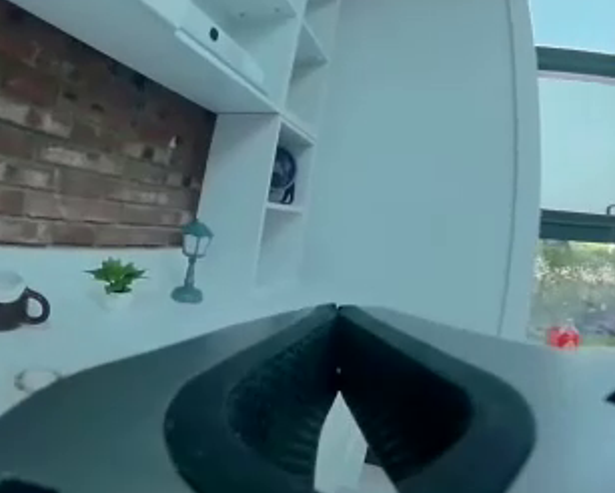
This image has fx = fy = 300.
> I'd like the distance from the camera to the fan near [281, 173]. [inches]
37.0 in
> I'd like the distance from the camera to the spot at pixel [577, 179]. [inches]
43.3 in
> I'd like the distance from the camera to the spot at pixel [369, 51]. [inches]
42.4 in
> I'd like the distance from the camera to the spot at pixel [397, 53]. [inches]
40.9 in
